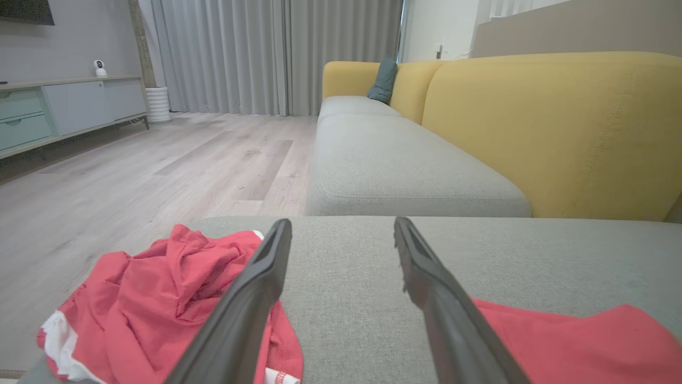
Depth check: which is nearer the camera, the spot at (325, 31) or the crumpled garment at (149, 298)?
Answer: crumpled garment at (149, 298)
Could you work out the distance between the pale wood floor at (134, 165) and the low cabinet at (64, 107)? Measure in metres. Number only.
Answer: 0.659
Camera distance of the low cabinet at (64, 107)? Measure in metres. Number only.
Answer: 1.668
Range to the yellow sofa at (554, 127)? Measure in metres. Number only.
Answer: 0.635
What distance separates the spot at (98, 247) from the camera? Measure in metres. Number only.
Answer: 0.909
